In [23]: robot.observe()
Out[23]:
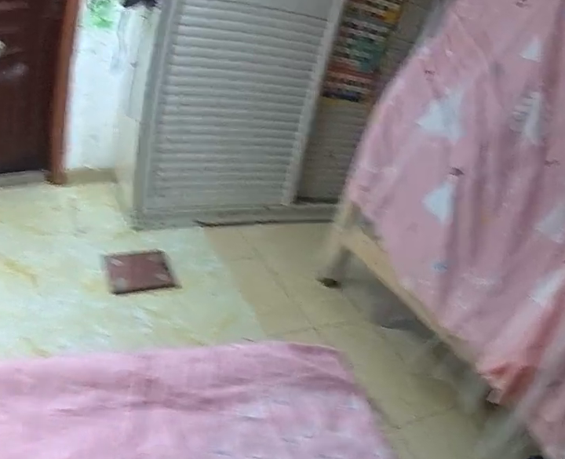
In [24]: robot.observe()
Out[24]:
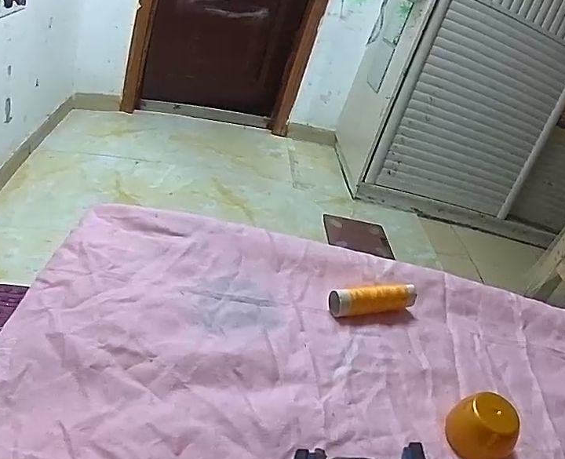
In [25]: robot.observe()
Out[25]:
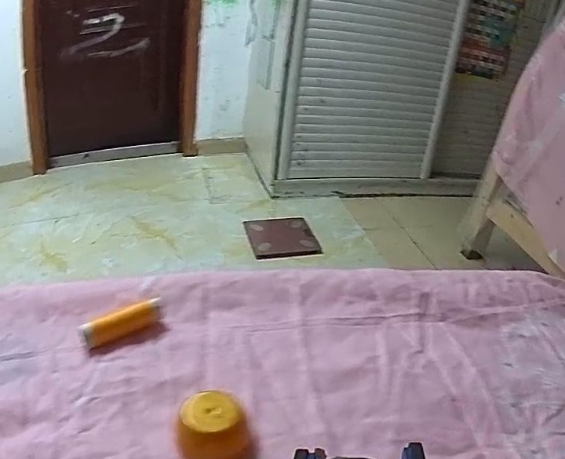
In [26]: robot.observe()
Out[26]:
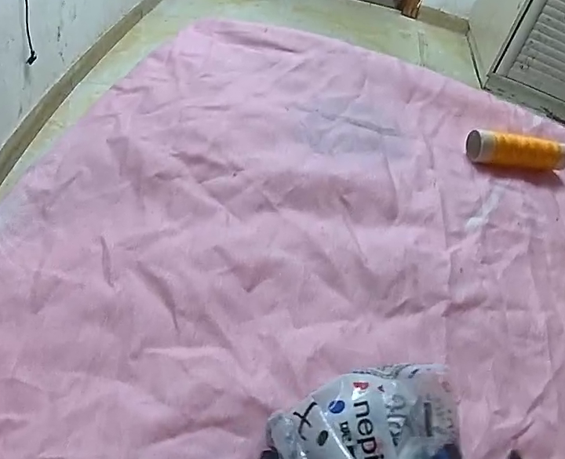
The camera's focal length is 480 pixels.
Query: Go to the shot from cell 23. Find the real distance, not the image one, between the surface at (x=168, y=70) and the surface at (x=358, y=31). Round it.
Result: 0.9 m
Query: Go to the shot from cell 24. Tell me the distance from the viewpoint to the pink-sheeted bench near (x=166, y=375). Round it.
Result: 0.2 m
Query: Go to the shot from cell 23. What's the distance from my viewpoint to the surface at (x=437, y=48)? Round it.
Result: 1.6 m
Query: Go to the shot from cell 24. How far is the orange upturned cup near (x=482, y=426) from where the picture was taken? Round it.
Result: 0.2 m
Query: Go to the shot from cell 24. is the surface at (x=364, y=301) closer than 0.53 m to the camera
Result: Yes
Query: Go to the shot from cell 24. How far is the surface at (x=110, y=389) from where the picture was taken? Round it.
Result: 0.2 m
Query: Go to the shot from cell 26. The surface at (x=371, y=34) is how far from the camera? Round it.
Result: 2.1 m
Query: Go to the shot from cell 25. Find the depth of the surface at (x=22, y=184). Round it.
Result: 2.3 m
